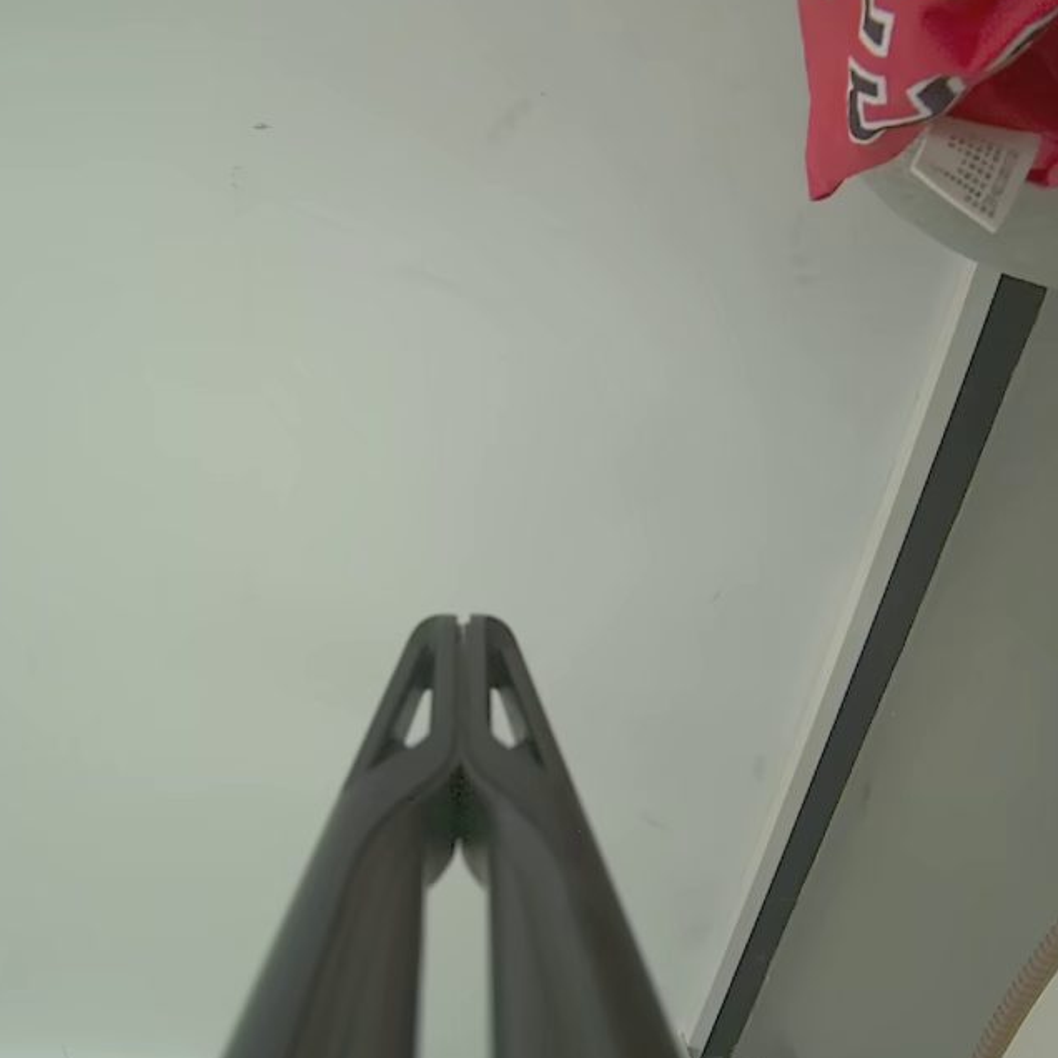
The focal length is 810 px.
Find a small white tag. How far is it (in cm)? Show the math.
Location: (973, 160)
Opposite edges: (923, 136), (1018, 187)
Span in the image = √((1018 − 923)² + (187 − 136)²) = 108 px
True span ≈ 2.5 cm
Distance from the camera = focal length × true span ÷ span in the image = 810 × 2.5 ÷ 108 = 18.8 cm
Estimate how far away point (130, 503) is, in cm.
64.4
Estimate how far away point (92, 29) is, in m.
0.494
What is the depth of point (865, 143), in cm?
19.9
